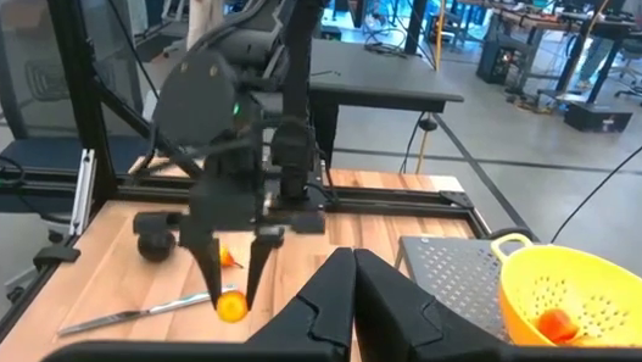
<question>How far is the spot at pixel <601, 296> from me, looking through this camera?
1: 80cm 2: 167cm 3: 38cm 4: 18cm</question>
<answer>3</answer>
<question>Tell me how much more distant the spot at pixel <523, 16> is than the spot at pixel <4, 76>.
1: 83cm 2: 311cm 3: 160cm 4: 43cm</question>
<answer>2</answer>
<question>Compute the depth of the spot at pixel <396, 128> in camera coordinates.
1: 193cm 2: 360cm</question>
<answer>2</answer>
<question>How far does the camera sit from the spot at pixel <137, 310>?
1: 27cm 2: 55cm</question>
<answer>2</answer>
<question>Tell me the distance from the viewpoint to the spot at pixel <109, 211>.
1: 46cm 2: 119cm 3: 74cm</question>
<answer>3</answer>
